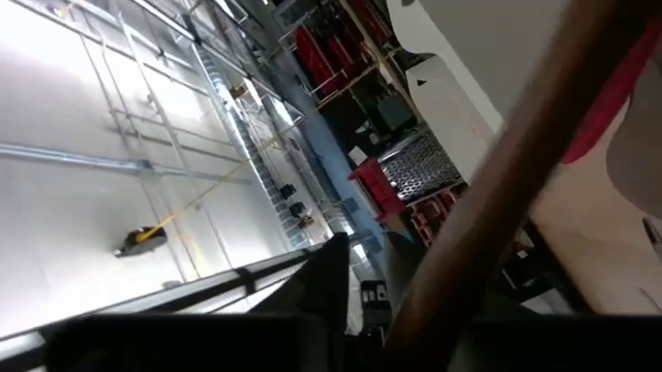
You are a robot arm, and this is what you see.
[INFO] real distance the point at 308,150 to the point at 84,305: 12ft
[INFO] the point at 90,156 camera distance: 9ft
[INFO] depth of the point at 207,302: 7ft
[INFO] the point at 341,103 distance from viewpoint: 17ft
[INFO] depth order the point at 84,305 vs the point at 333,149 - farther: The point at 333,149
